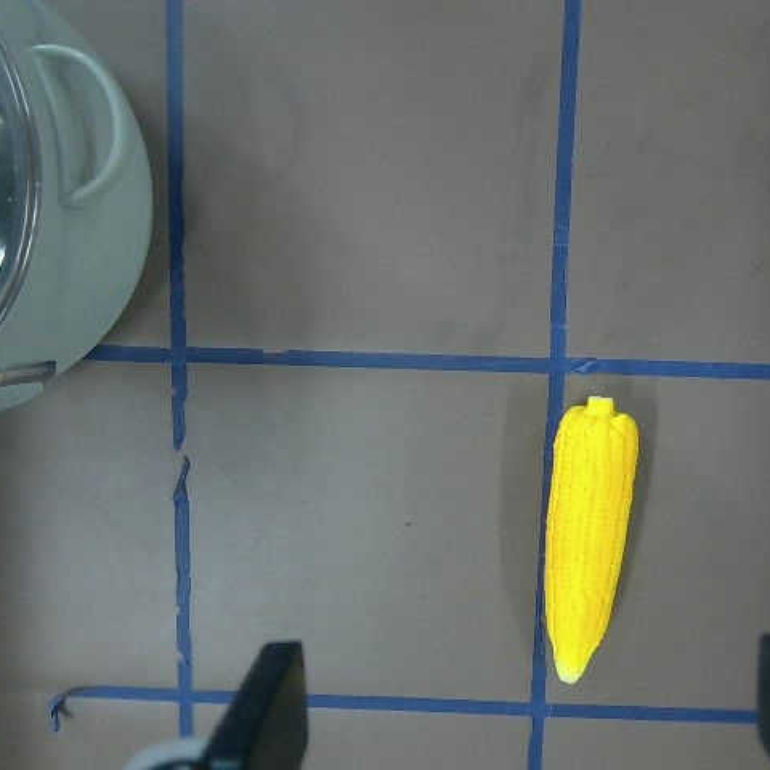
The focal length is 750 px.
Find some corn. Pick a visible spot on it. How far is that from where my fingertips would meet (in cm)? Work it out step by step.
Where the fingertips would meet: at (527, 655), depth ~ 16.0 cm
Corn: at (591, 536), depth ~ 44.3 cm
Ahead = object depth - fingertip depth = 44.3 - 16.0 = 28.3 cm
Right of the fingertips ~ 6.0 cm
Down from the fingertips ~ 3.1 cm
Total distance = sqrt(ahead**2 + right**2 + down**2) = sqrt(28.3**2 + 6.0**2 + 3.1**2) = 29.1 cm
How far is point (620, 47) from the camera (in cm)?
44.3
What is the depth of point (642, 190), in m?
0.455
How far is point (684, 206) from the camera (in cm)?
45.6
